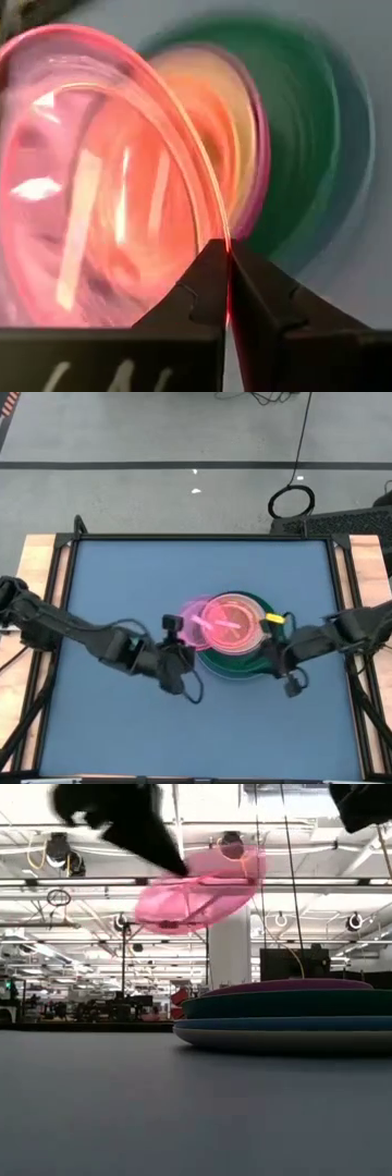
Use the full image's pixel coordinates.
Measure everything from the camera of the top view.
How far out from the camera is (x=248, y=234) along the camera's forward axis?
0.233 meters

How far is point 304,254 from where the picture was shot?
8.57 inches

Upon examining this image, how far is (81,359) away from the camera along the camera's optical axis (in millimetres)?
35

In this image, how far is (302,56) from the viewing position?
0.247 m

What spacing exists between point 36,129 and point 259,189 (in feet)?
0.452

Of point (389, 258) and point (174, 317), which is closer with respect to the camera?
point (174, 317)

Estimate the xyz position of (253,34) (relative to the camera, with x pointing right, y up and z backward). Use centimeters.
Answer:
(4.5, 12.8, -28.0)

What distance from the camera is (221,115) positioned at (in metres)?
0.249

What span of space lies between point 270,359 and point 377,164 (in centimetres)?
20.4

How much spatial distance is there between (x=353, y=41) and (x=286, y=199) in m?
0.148

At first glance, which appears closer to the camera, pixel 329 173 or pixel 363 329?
pixel 363 329

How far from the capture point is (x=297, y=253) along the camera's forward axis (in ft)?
0.709

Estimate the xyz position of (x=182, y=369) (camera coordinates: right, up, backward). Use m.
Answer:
(-0.001, -0.017, -0.035)

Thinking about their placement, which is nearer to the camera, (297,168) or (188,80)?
(297,168)

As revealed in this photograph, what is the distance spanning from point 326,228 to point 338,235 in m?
0.013

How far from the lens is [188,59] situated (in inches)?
11.16

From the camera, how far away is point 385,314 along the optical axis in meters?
0.206
